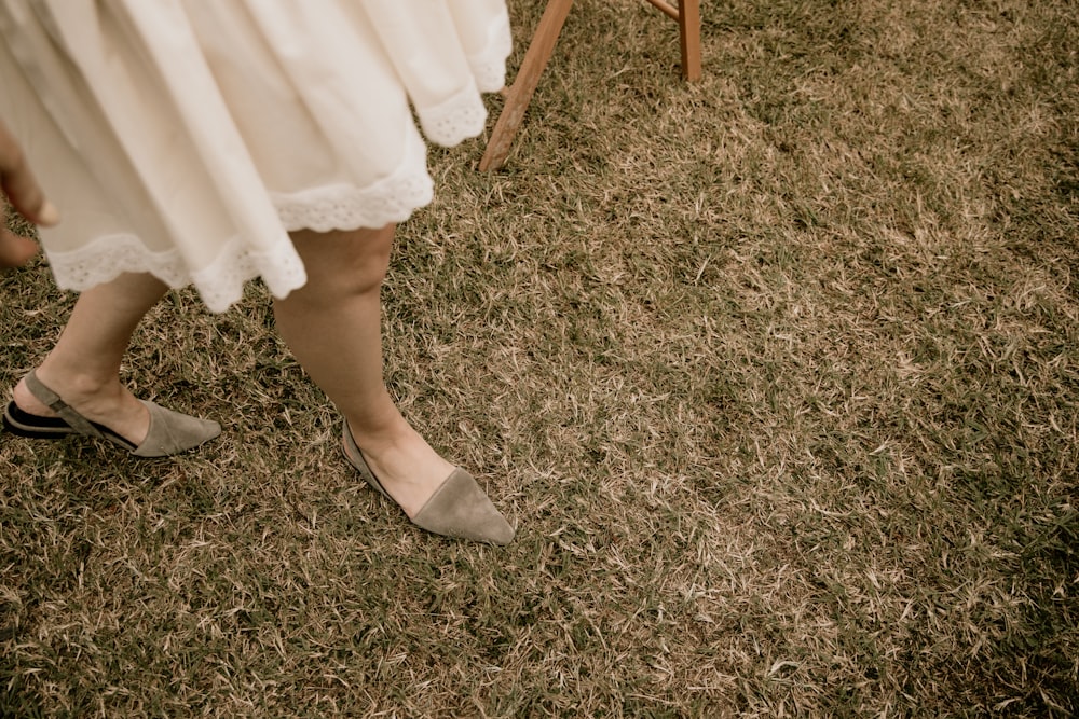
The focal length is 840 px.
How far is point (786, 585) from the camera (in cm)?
103.7
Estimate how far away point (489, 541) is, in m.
1.030
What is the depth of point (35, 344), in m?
1.144
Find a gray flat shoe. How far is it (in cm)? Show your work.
Pixel: (445, 502)
Endpoints: (341, 444), (511, 537)
Span in the image = √((511 − 341)² + (537 − 444)²) = 194 px
Actual span ≈ 23.5 cm
Distance = focal length × actual span / span in the image = 840 × 23.5 / 194 = 101.8 cm
